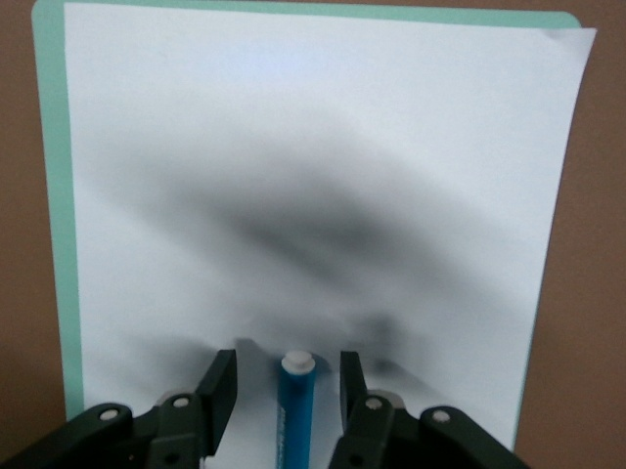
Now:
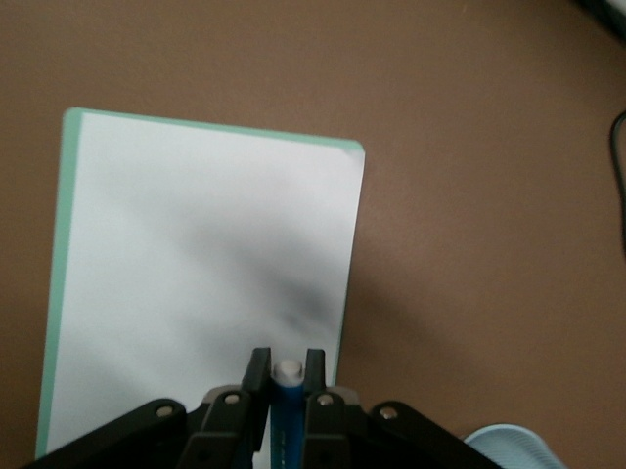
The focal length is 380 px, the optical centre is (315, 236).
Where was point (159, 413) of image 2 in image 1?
on the gripper
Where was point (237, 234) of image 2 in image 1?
[353, 201]
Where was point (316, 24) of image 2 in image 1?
out of view
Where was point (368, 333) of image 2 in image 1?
[574, 351]
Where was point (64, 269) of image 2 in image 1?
[73, 277]
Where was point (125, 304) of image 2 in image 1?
[177, 326]
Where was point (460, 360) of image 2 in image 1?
out of view
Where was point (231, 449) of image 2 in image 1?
on the gripper
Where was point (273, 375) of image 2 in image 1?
on the gripper
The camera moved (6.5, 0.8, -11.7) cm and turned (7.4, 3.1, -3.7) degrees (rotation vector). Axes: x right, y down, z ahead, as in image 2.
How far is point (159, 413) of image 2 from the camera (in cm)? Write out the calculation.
Match in image 1: it moves with the camera, so can't triangulate
Estimated depth ≈ 10.8 cm
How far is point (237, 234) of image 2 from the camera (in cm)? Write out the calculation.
Match in image 1: (353, 201)
Lens distortion: small
Corrected for the turn = (353, 201) rotated by (-7.4, -3.1, 3.7) degrees = (333, 252)
Disparity in x = 333 - 237 = 96 px
Pixels from centre = 333 - 315 = 18 px
Depth = (focal length · move right - pixels from centre · move ahead) / disparity = (380 · 6.5 - 18 · (-11.7)) / 96 = (2470 - (-210.6)) / 96 = 2680.6 / 96 = 27.9 cm
